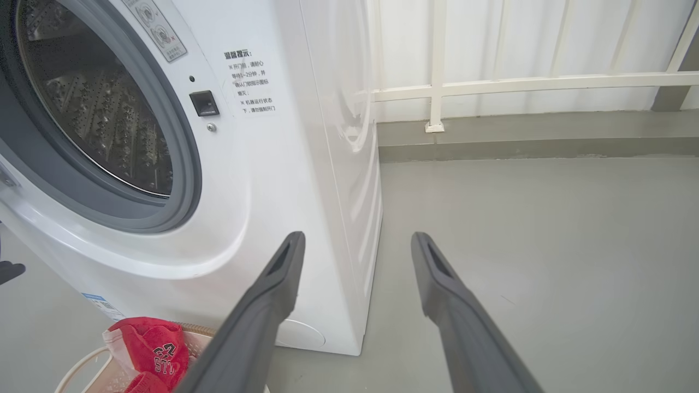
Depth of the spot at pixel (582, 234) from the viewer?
Close to 0.673 m.
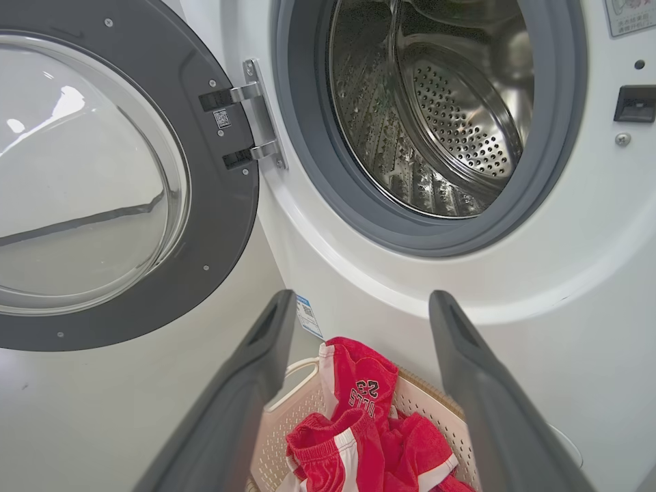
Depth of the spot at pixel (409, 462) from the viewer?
Close to 0.392 m.
